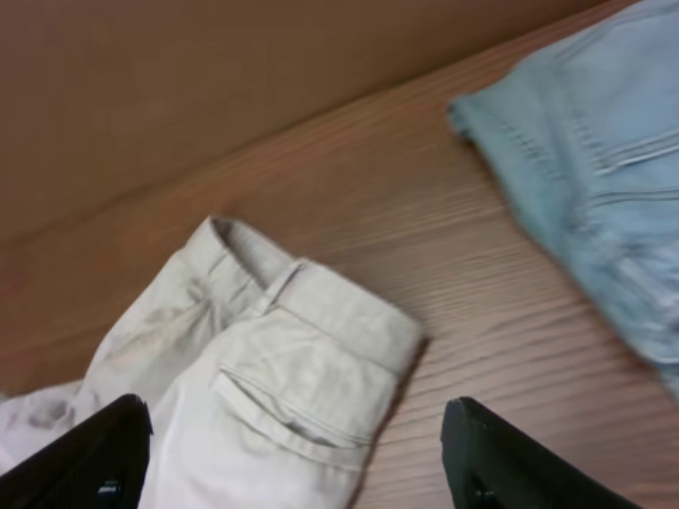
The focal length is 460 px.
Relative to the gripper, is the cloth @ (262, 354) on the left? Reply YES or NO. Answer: YES.
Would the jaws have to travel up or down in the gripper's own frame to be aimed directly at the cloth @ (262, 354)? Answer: Down.
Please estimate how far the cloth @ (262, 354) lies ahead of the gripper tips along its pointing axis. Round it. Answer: 19 cm.
